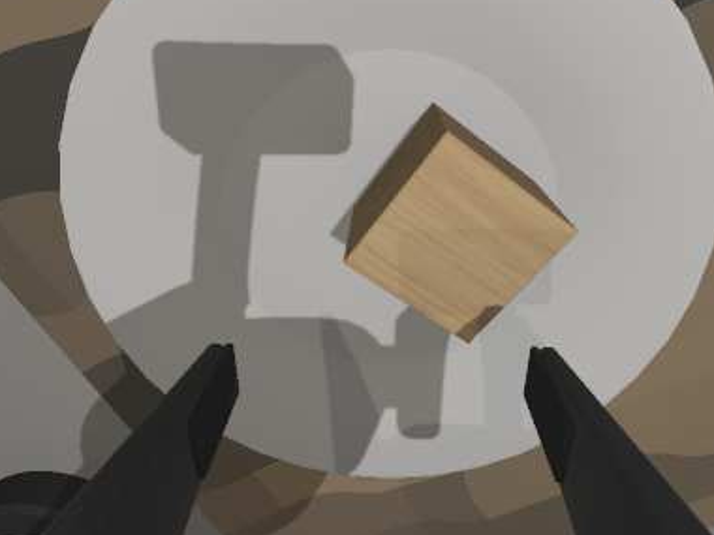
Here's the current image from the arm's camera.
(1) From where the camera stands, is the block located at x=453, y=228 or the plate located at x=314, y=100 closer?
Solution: block
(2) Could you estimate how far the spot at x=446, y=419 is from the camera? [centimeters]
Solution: 22.1
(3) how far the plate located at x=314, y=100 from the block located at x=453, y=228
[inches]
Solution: 2.8
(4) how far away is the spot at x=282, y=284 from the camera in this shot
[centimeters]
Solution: 20.7
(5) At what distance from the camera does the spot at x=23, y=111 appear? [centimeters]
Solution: 18.4
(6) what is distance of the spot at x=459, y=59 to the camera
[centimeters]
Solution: 16.2
